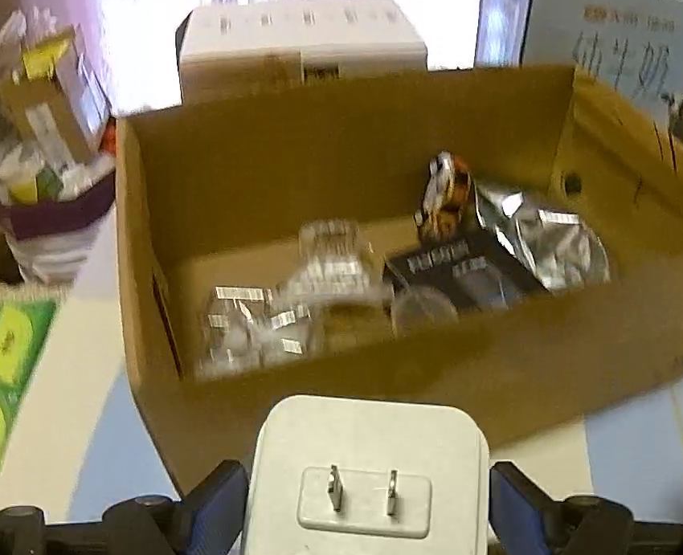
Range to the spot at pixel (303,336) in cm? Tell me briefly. Roughly 35.6 cm.
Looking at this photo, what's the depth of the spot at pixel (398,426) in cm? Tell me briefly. 13.3 cm from the camera.
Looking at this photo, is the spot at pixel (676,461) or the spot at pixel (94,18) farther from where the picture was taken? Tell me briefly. I'd go with the spot at pixel (94,18).
